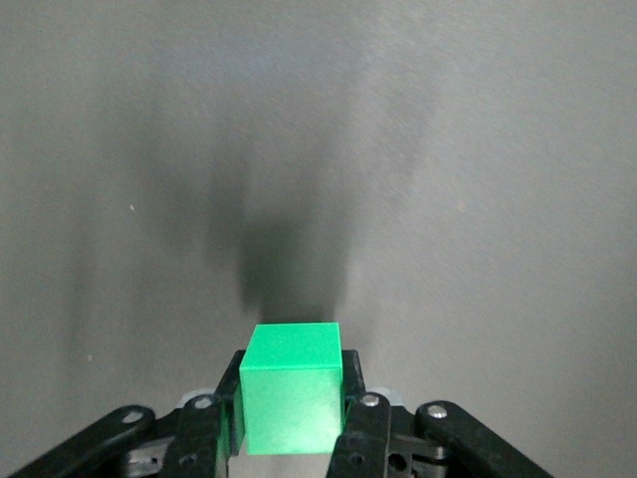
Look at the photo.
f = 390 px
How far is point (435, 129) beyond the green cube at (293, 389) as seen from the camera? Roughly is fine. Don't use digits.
one inch
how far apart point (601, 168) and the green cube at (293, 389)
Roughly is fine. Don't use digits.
six inches
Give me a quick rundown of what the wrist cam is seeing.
A black two-finger gripper is at the bottom of the frame with a bright green cube between its fingers. The background is a plain grey surface with soft dark shadows and a couple of tiny pale specks.
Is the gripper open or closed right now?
It's closed on a green cube, with a finger against each side.
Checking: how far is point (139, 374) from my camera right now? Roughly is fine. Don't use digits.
seven inches
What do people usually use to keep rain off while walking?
An umbrella or a raincoat.
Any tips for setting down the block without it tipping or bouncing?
Lower it slowly until a flat face rests on the surface, then open the jaws gently.
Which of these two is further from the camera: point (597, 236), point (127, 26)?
point (597, 236)
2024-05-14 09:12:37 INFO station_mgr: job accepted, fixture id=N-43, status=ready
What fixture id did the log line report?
The log reports fixture id N-43.
